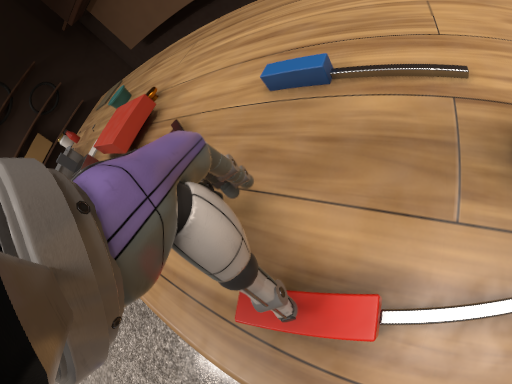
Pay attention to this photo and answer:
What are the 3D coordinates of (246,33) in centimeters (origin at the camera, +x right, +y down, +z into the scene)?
(-2.5, -41.6, 54.1)

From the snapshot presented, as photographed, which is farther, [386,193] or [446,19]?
[446,19]

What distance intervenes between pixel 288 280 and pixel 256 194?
0.10 meters

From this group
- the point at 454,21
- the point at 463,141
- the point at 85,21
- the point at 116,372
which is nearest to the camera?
the point at 463,141

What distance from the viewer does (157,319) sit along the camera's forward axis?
4.749ft

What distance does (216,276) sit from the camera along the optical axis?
0.10 meters

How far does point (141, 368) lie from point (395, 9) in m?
2.21

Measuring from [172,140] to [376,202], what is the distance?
16.9cm

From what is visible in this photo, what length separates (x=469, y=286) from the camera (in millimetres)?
118

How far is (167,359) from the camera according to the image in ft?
4.09

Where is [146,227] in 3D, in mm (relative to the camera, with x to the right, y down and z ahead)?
(-31, 10, 63)

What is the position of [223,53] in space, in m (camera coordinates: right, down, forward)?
(-0.083, -0.353, 0.543)

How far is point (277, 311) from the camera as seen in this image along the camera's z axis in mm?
133

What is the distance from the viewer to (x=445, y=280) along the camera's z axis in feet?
0.43

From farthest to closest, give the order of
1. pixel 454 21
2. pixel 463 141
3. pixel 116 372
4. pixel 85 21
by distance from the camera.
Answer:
1. pixel 85 21
2. pixel 116 372
3. pixel 454 21
4. pixel 463 141

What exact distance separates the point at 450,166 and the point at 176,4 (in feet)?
8.16

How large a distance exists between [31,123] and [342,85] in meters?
3.87

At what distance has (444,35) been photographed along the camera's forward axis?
0.21m

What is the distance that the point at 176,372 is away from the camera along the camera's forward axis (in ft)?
3.83

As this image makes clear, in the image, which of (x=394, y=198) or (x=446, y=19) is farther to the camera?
(x=446, y=19)

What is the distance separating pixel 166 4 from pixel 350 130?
246.7 centimetres

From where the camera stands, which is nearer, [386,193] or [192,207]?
[192,207]

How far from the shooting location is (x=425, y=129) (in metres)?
0.19
